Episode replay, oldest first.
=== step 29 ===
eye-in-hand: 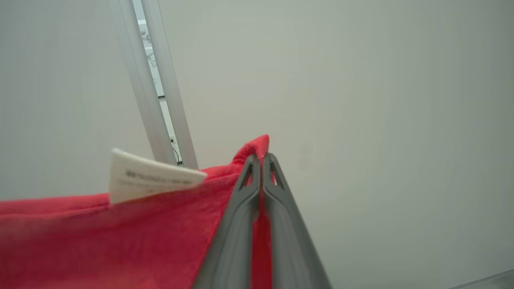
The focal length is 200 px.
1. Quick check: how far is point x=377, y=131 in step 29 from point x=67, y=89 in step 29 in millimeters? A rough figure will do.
653 millimetres.
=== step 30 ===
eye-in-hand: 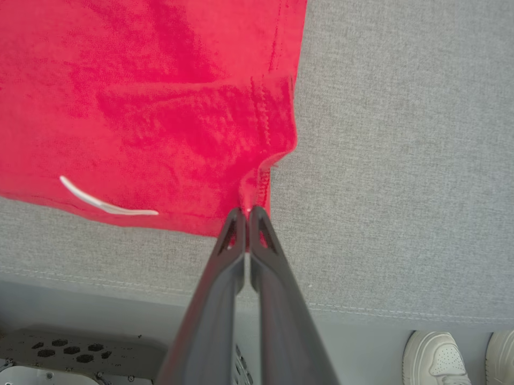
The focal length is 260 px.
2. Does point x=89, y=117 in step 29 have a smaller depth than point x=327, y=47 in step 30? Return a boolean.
False
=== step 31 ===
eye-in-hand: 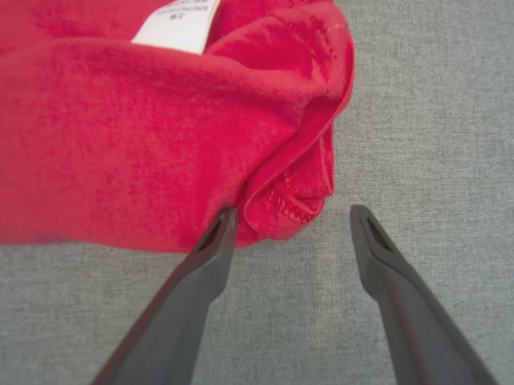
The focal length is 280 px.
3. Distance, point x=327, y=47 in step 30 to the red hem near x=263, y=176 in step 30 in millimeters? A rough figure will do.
112 millimetres.
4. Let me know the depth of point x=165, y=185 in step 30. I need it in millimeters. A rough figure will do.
160 millimetres.
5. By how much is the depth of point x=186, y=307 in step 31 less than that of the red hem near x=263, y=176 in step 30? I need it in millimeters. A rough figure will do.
76 millimetres.
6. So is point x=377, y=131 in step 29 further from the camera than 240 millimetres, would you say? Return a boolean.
True
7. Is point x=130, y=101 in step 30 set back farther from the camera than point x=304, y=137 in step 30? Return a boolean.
False
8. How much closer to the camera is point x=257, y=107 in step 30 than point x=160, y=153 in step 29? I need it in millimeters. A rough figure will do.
284 millimetres.
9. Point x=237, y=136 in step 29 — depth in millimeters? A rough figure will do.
442 millimetres.
